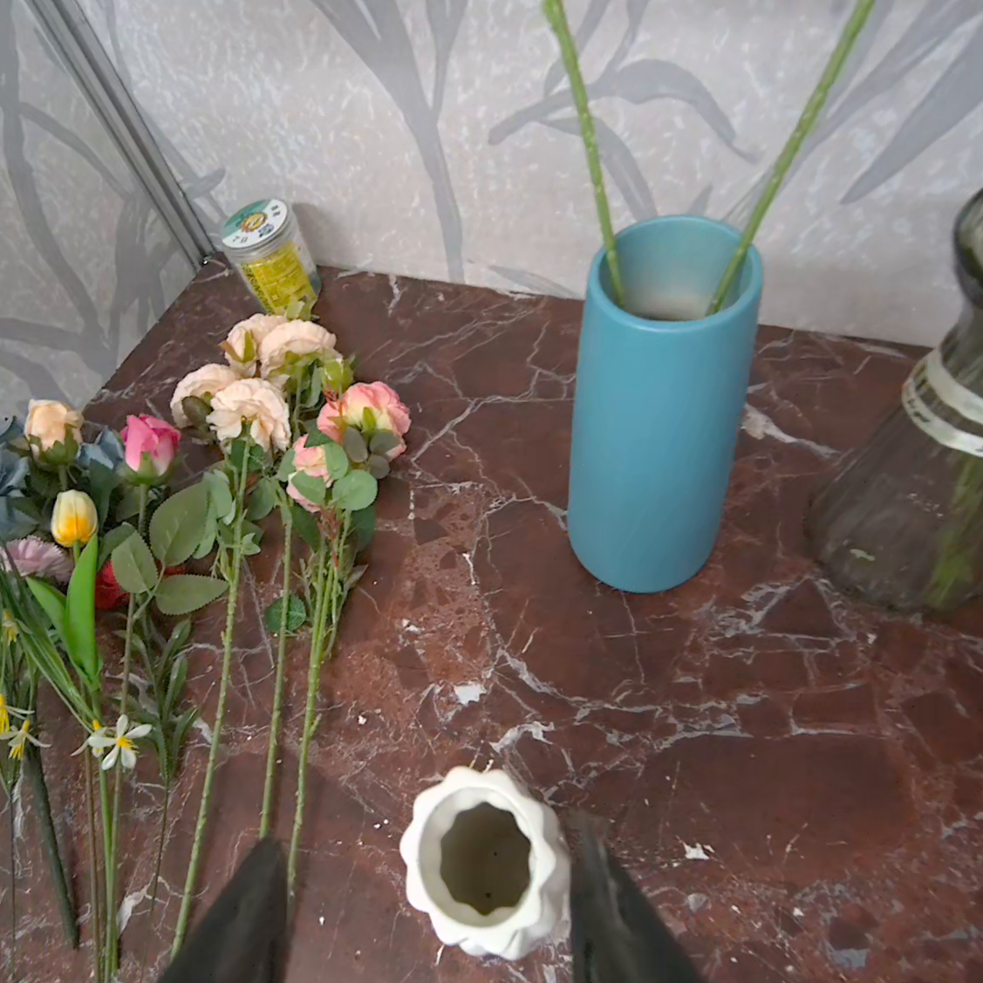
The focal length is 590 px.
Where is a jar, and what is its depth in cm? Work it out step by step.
Pixel: (265, 249)
Edge pixels: (240, 273), (306, 245)
Size in the image = √((306 − 240)² + (273 − 245)²) = 72 px
Real size ≈ 7.5 cm
Distance from the camera = focal length × real size ÷ size in the image = 590 × 7.5 ÷ 72 = 61.5 cm
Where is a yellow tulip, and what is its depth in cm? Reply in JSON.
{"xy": [73, 507], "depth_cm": 48.4}
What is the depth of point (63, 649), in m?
0.46
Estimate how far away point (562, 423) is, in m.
0.51
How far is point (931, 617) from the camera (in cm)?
36.0
